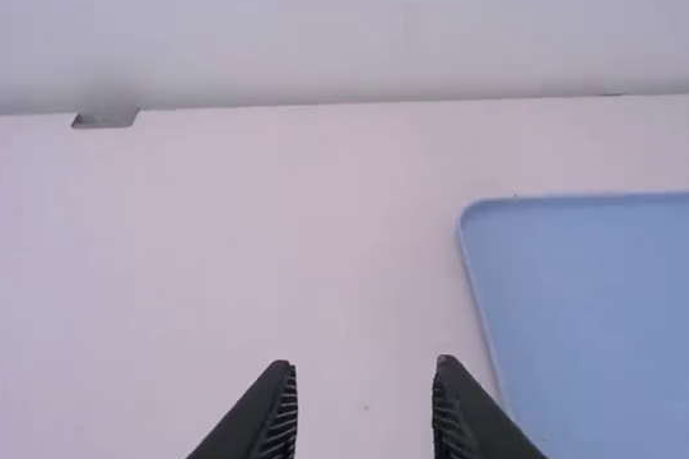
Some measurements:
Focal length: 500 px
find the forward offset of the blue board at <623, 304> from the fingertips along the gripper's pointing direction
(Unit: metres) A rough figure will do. 0.22
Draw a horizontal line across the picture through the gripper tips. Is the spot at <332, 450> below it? yes
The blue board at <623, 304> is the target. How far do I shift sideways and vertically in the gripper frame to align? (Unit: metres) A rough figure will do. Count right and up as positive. (0.19, -0.15)
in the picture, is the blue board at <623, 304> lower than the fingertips no
